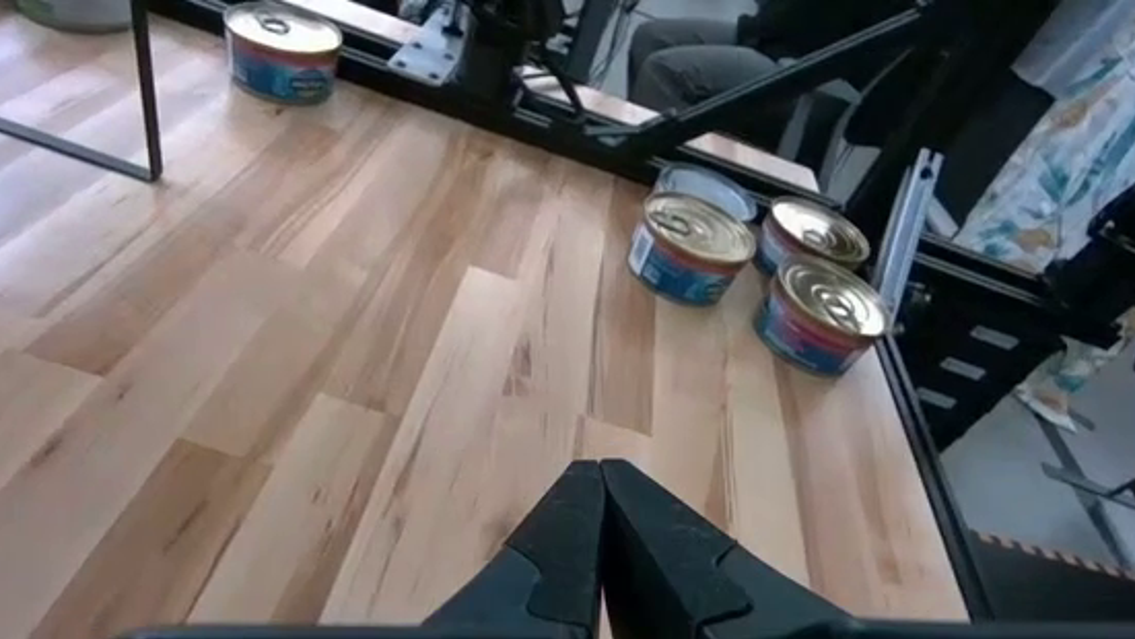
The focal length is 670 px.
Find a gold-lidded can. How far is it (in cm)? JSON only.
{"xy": [820, 318], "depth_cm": 44.5}
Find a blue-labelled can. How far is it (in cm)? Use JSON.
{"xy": [693, 246], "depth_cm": 46.3}
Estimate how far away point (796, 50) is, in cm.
177.2
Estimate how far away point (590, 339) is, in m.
0.423
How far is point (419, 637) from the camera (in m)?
0.035
